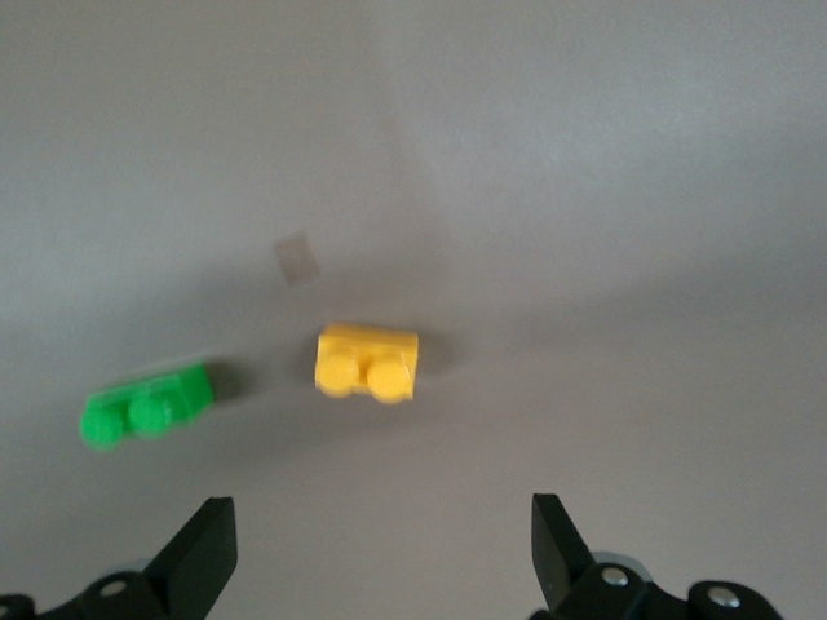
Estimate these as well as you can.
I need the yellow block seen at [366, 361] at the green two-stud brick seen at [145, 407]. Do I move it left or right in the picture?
left

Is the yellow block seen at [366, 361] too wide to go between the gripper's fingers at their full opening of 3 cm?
Yes.

